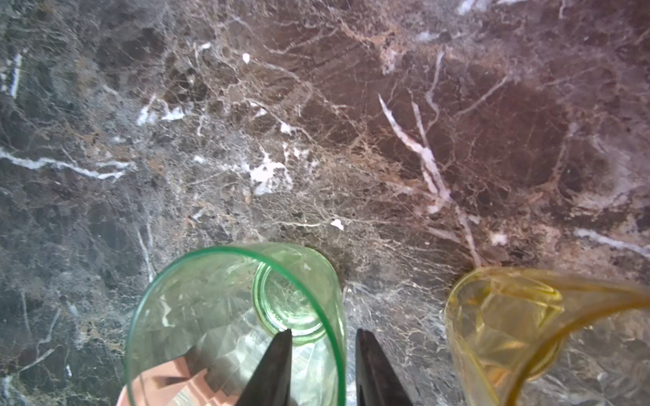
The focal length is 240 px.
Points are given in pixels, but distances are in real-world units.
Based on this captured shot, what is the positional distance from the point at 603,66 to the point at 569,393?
0.181 metres

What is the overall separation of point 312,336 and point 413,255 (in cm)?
8.6

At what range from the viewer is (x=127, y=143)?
201 millimetres

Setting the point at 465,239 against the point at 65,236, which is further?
the point at 65,236

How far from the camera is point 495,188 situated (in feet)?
0.501

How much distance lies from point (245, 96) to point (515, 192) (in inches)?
7.65

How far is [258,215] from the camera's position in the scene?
17.9 centimetres

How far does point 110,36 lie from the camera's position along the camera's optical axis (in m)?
0.207

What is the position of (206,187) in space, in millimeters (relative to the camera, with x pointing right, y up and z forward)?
(-93, 11, 187)

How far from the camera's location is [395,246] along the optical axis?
162mm

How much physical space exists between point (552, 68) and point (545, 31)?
0.021 m

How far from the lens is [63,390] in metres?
0.205

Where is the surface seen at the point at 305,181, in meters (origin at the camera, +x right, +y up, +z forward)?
(-0.014, 0.014, 0.174)

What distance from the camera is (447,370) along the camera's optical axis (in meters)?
0.154

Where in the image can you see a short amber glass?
[502, 326]

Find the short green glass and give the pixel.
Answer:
[211, 319]

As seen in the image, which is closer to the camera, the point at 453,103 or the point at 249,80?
the point at 453,103

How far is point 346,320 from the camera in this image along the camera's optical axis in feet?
0.541
